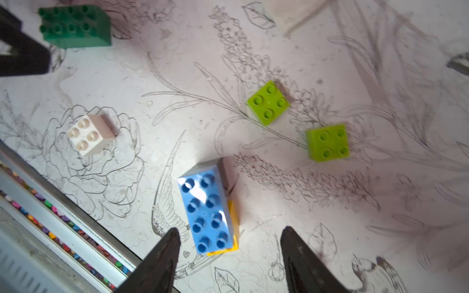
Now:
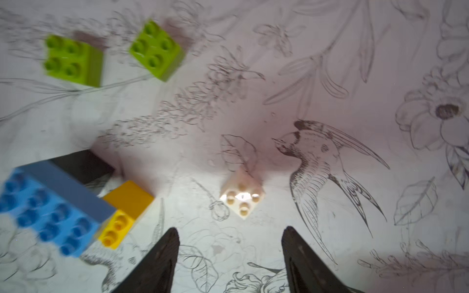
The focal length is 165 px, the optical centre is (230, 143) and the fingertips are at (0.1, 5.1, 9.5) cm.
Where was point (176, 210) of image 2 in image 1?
[247, 246]
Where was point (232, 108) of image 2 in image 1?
[342, 212]
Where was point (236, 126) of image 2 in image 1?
[335, 226]
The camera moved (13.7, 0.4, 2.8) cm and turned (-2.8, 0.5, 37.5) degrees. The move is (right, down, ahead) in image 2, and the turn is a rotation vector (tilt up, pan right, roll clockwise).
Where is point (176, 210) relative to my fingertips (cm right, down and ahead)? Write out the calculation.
Match in image 1: (247, 246)
Lens distortion: small
Without the rotation = (247, 246) rotated by (2.8, -0.5, -37.5) degrees = (300, 205)
Parallax in x = 300 - 176 = 124 px
Pixels from centre = 300 - 230 = 70 px
Depth = (focal length * move right - pixels from centre * move ahead) / parallax = (165 * 13.7 - 70 * 2.8) / 124 = (2260.5 - 196) / 124 = 2064.5 / 124 = 16.6 cm
Right of the camera ≈ -5.4 cm
Down from the camera ≈ 6.3 cm
Offset = (right, down, depth) - fingertips = (-5.4, 6.3, 16.6) - (0.1, 5.1, 9.5) = (-5.5, 1.2, 7.1) cm
Would closing now pinch that exact spot? no
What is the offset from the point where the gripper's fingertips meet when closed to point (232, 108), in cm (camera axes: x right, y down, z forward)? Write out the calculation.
Match in image 1: (342, 212)
Lens distortion: small
Without the rotation = (342, 212) rotated by (2.8, -0.5, -37.5) degrees = (355, 123)
Parallax in x = 355 - 232 = 123 px
Pixels from centre = 355 - 230 = 125 px
Depth = (focal length * move right - pixels from centre * move ahead) / parallax = (165 * 13.7 - 125 * 2.8) / 123 = (2260.5 - 350) / 123 = 1910.5 / 123 = 15.5 cm
Right of the camera ≈ 0.2 cm
Down from the camera ≈ -3.1 cm
Offset = (right, down, depth) - fingertips = (0.2, -3.1, 15.5) - (0.1, 5.1, 9.5) = (0.1, -8.2, 6.0) cm
Would closing now pinch that exact spot? no
